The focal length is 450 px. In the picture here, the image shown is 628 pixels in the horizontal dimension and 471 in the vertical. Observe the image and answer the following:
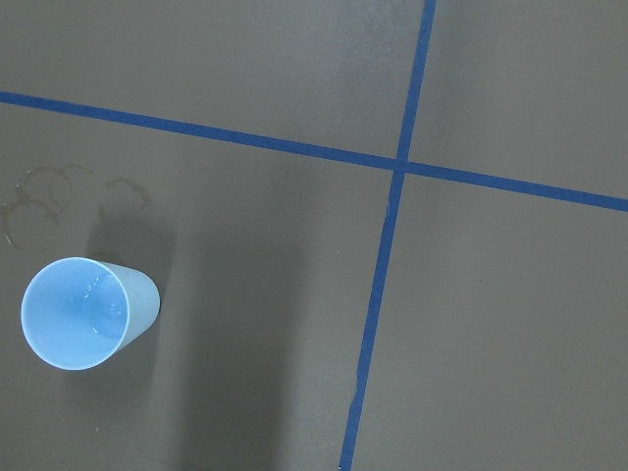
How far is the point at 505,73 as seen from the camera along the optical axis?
0.39 m

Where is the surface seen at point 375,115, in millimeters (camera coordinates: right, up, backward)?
(53, 102, -391)

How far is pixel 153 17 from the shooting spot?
1.324 feet

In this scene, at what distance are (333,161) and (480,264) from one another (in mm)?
152

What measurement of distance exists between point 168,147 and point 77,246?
11.8cm

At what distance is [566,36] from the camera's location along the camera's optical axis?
0.39 metres

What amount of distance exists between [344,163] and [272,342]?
0.17 m

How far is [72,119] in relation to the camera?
40.3 cm

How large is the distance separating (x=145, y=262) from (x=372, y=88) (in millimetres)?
248

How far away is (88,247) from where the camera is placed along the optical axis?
1.302 ft

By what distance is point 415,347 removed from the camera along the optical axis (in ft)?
1.25

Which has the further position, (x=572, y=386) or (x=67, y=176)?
(x=67, y=176)

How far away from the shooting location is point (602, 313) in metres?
0.38

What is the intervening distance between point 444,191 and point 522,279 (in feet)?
0.32

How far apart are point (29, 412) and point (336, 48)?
415 mm

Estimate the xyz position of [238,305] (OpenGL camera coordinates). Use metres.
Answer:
(-0.065, -0.062, -0.389)

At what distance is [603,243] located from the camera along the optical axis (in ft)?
1.24

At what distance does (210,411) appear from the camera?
385mm

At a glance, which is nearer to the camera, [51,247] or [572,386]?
[572,386]

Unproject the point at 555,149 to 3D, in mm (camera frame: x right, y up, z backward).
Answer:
(205, 71, -383)
